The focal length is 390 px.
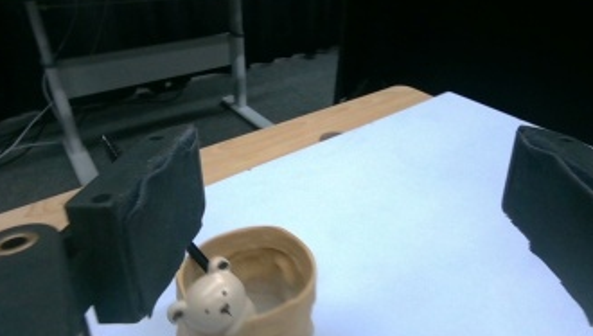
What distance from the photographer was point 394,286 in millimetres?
310

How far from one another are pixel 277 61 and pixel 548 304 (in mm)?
2523

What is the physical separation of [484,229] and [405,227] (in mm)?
79

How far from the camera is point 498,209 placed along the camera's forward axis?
393 mm

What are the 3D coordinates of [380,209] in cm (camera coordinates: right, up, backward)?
(8.5, -4.2, -39.0)

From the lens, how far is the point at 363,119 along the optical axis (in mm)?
590

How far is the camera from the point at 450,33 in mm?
1188

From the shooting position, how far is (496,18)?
3.351ft

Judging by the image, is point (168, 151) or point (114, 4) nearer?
point (168, 151)

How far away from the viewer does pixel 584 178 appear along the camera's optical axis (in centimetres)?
7.4

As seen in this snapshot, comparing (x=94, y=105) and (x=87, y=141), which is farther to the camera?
(x=94, y=105)

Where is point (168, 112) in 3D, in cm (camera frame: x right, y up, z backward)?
(-62.7, 27.5, -197.0)

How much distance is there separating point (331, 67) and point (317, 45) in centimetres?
20.2

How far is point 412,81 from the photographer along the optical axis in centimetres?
140.5

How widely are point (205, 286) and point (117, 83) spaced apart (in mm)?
1648

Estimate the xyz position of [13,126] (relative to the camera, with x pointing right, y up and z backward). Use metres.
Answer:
(-1.257, 0.186, -1.831)

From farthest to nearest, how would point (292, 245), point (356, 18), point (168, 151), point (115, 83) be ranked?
point (115, 83) → point (356, 18) → point (292, 245) → point (168, 151)

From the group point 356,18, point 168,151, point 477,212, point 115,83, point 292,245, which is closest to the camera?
point 168,151

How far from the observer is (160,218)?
0.084 m

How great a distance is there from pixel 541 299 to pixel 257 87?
2.118m

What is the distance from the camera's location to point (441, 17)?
3.974ft

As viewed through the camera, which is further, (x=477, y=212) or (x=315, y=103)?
(x=315, y=103)

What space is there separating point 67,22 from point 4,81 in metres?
0.423
